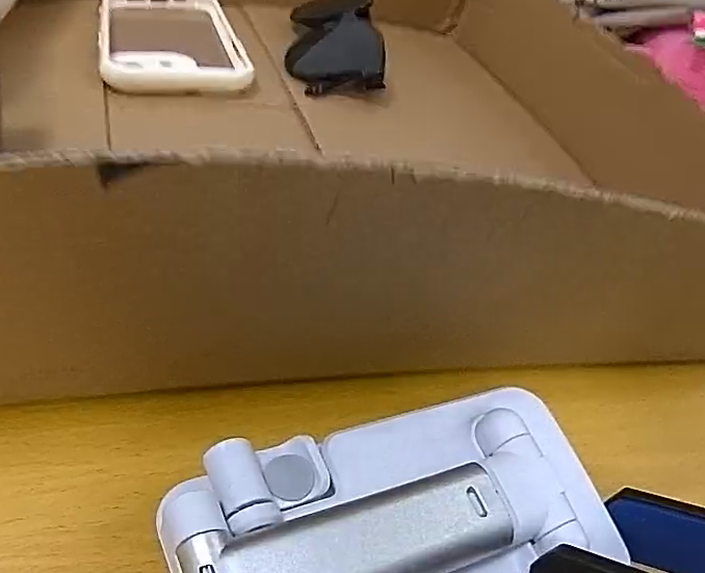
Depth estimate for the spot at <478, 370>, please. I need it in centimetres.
20.4 cm
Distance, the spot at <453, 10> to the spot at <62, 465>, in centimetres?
44.7 cm
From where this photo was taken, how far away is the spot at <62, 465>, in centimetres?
14.1 cm
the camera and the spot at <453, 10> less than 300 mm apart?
no
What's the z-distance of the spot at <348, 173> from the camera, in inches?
4.7 in
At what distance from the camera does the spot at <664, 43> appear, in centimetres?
53.5 cm
